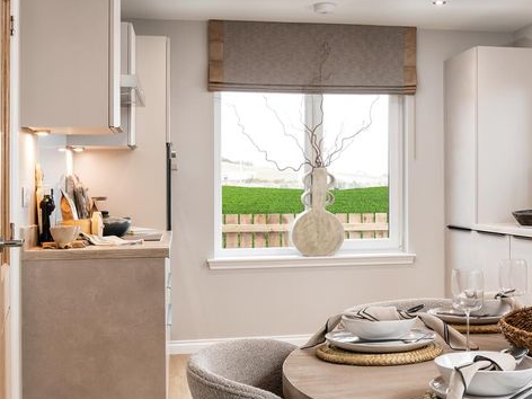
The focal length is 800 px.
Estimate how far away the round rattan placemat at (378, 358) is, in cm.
180.9
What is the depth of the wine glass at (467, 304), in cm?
198.0
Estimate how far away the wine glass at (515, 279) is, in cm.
202.9
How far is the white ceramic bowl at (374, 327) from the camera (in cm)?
190.5
